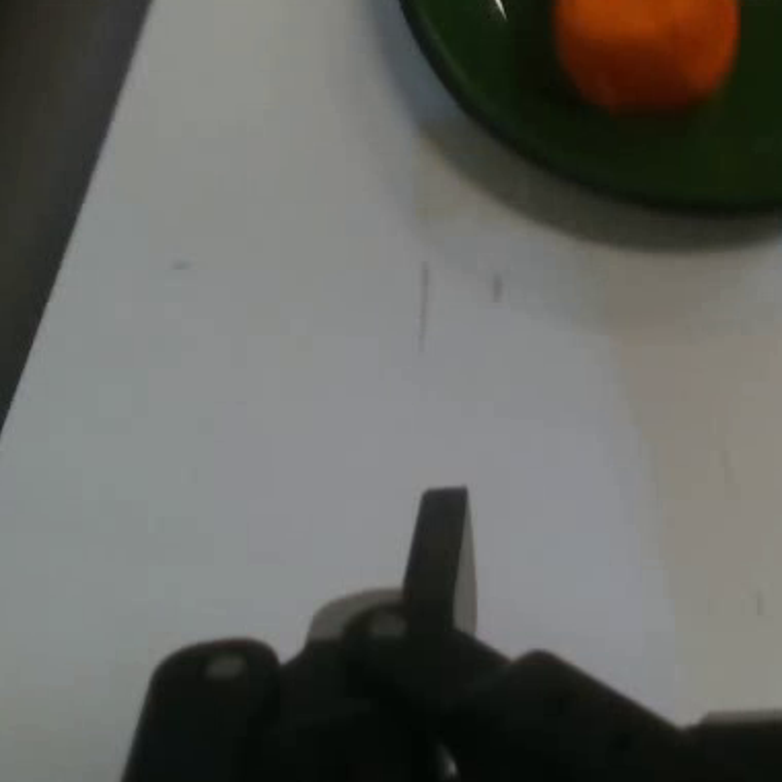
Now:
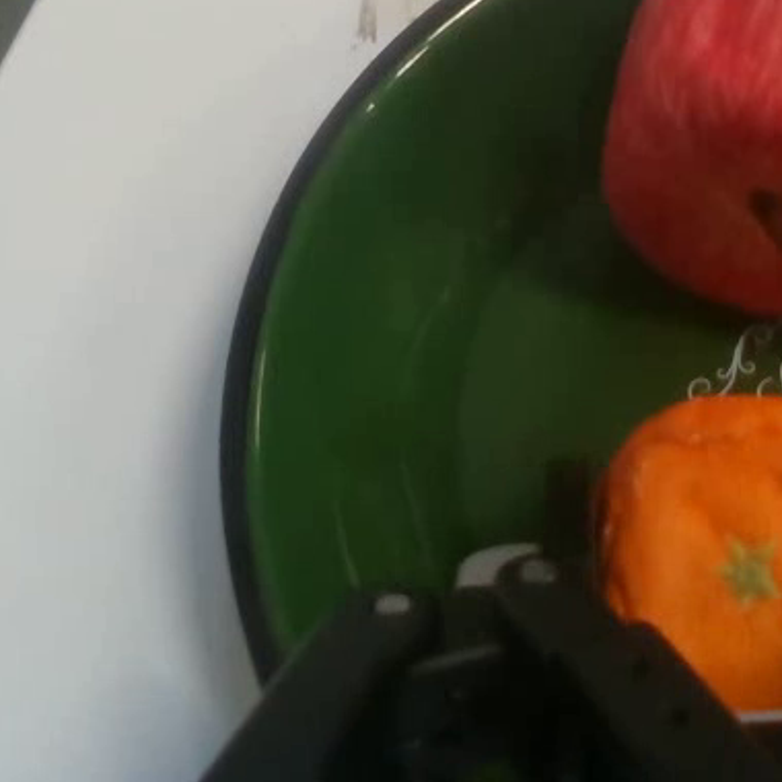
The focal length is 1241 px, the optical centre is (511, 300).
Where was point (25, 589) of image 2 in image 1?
[278, 22]
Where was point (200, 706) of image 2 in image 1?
[374, 72]
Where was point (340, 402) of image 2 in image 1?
out of view
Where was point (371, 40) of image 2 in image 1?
out of view
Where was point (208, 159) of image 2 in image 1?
out of view
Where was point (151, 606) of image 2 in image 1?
[344, 27]
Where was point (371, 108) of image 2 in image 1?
out of view
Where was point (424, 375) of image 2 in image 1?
out of view
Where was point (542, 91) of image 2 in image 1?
out of view
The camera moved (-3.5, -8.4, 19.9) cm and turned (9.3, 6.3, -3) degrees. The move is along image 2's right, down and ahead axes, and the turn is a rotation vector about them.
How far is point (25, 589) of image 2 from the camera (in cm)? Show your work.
Match in image 1: (278, 22)
Lens distortion: small
Without the rotation = (278, 22) rotated by (-9.3, -6.3, 3) degrees = (150, 208)
Parallax in y = 208 − 589 = -381 px
Pixels from centre = 208 − 300 = -92 px
Depth = (focal length × move down − pixels from centre × move ahead) ÷ parallax = (1241 × (-8.4) − (-92) × 19.9) ÷ (-381) = (-10424.4 − (-1830.8)) ÷ (-381) = -8593.6 ÷ (-381) = 22.6 cm
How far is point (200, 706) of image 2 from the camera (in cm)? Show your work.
Match in image 1: (374, 72)
Lens distortion: small
Without the rotation = (374, 72) rotated by (-9.3, -6.3, 3) degrees = (244, 263)
Parallax in y = 263 − 706 = -443 px
Pixels from centre = 263 − 300 = -37 px
Depth = (focal length × move down − pixels from centre × move ahead) ÷ parallax = (1241 × (-8.4) − (-37) × 19.9) ÷ (-443) = (-10424.4 − (-736.3)) ÷ (-443) = -9688.1 ÷ (-443) = 21.9 cm
